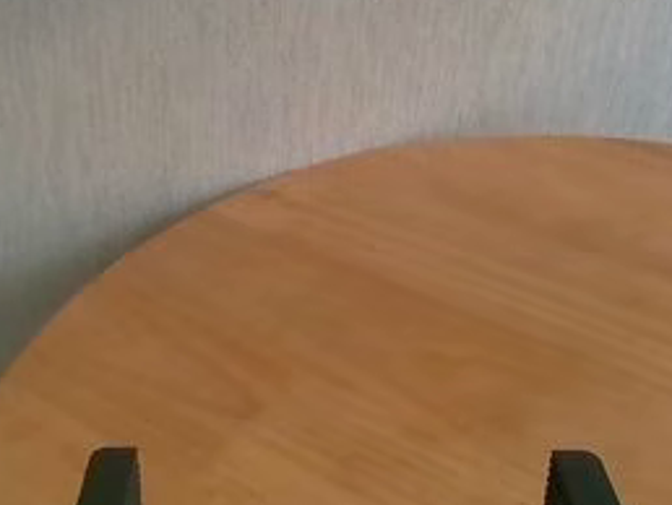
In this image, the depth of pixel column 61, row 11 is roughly 44.9 centimeters.
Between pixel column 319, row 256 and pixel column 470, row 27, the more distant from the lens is pixel column 470, row 27.
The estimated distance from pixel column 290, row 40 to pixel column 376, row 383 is 19.1 centimeters.
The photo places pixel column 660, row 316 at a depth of 48.5 centimeters.
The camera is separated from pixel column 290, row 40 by 52.4 centimeters.
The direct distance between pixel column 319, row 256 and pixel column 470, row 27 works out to 17.4 centimeters.
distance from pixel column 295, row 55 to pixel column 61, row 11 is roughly 13.1 centimeters
